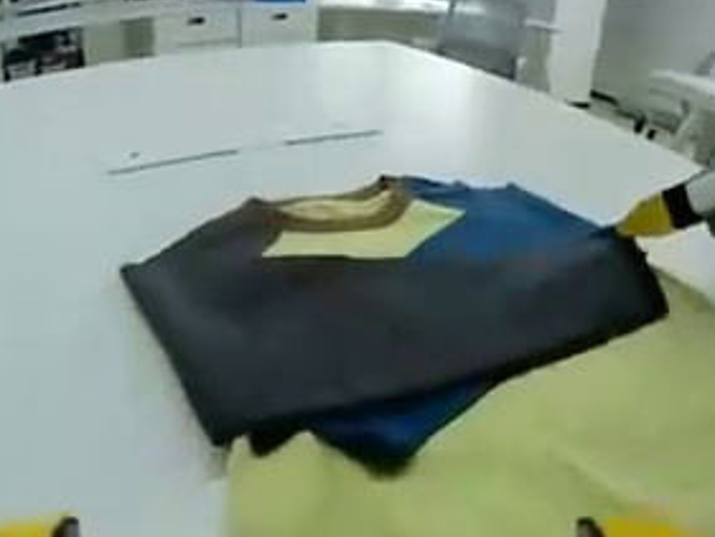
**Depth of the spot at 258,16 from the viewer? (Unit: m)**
It's 2.303 m away.

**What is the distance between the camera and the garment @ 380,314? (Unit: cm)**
Somewhere near 29.1 cm.

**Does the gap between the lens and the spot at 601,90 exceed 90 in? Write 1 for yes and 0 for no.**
1

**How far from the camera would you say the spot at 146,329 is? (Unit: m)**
I'd say 0.271 m.

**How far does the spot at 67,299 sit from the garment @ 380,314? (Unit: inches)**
That's roughly 7.3 in.

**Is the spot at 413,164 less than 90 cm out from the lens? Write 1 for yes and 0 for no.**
1

